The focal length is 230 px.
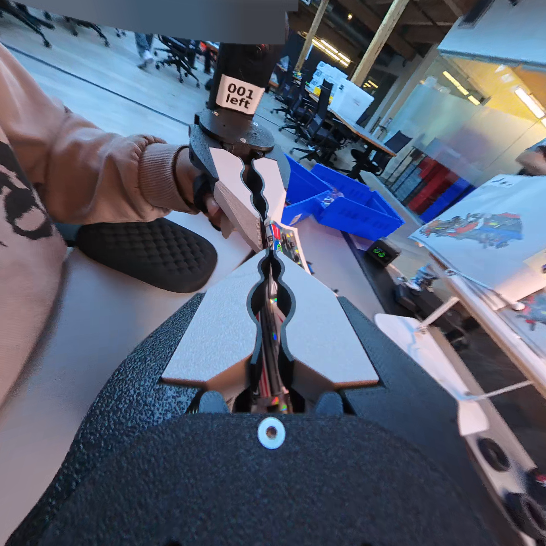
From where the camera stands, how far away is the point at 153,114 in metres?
2.425

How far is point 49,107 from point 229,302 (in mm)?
363

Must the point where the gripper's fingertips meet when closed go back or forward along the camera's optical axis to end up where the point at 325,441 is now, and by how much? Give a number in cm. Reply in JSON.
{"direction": "back", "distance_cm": 10.4}

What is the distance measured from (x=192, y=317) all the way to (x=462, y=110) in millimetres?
5908

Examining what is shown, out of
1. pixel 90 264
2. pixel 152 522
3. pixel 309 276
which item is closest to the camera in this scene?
pixel 152 522

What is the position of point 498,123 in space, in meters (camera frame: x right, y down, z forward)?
(3.490, -2.308, 3.538)

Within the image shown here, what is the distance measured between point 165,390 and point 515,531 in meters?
0.524

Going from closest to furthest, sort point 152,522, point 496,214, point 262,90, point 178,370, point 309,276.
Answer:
point 152,522 < point 178,370 < point 309,276 < point 262,90 < point 496,214

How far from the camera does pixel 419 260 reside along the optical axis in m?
2.945

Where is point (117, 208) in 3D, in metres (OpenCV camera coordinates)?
(-0.201, -0.083, 0.296)

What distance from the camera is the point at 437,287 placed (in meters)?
2.565

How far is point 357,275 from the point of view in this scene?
58.4 centimetres

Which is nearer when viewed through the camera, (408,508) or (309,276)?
(408,508)

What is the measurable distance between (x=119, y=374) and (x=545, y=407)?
10.078 ft

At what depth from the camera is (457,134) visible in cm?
403.2

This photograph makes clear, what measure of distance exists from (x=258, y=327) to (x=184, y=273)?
11.11 inches

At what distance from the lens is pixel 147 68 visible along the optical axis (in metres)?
3.433

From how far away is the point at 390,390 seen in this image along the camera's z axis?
0.202 feet

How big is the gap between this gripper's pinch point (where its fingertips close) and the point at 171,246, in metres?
0.257

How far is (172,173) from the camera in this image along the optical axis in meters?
0.258

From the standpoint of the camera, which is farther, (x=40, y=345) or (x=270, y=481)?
(x=40, y=345)

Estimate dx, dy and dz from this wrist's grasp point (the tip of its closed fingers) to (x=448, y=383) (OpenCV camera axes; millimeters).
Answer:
(335, 225, 284)

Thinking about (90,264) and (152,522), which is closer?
(152,522)

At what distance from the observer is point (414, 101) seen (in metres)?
4.856

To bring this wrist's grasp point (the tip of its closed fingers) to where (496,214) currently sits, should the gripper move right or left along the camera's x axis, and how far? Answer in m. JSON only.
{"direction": "right", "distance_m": 0.373}

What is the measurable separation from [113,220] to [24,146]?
10.5 cm

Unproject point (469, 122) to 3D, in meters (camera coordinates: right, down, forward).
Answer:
(3.348, -2.560, 3.894)
